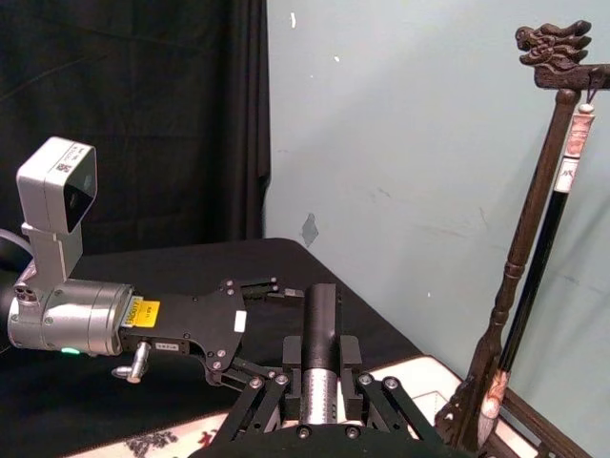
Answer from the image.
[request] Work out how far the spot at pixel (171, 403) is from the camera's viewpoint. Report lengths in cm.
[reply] That's 38.8 cm.
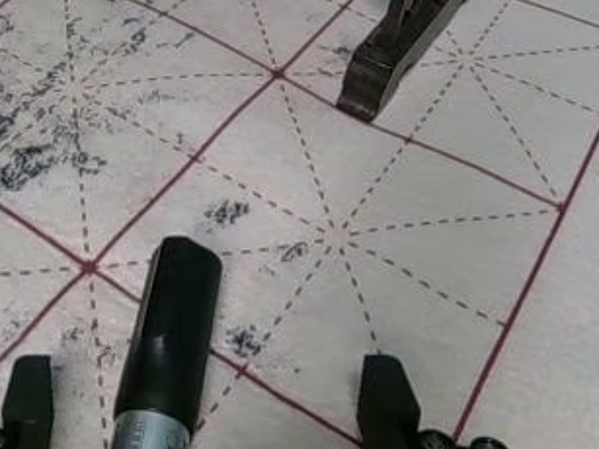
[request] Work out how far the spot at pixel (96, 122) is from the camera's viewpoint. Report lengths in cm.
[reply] That's 24.0 cm.
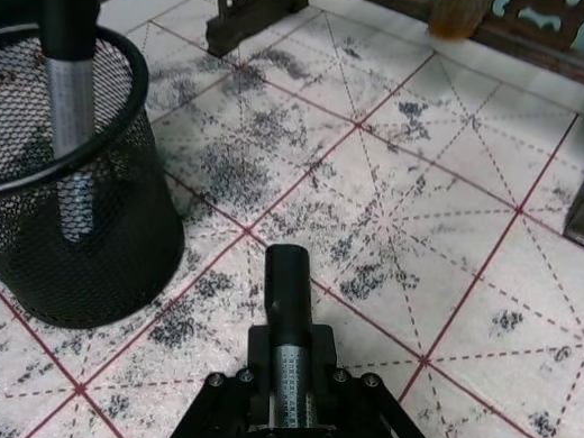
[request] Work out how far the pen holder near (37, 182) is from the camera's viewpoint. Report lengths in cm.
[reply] That's 11.4 cm.
